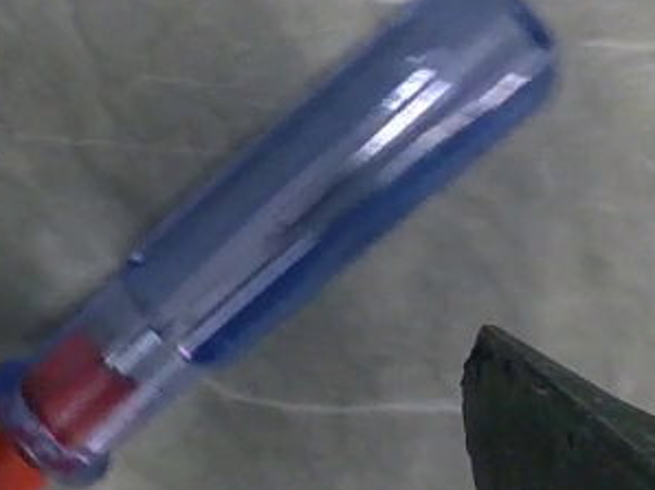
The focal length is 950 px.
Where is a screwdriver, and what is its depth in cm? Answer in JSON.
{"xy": [449, 73], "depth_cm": 12.7}
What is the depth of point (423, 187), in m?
0.134
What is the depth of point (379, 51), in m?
0.133
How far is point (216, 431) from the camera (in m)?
0.166
